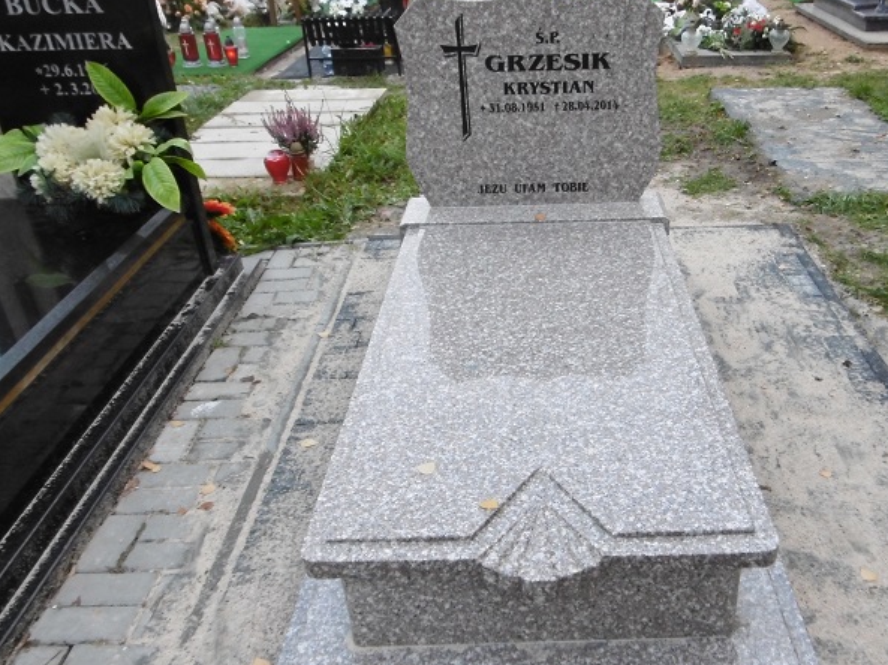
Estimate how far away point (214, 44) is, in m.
6.26
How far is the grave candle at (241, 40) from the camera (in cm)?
679.8
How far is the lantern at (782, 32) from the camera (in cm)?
616.2
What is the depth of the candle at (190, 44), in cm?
651.9
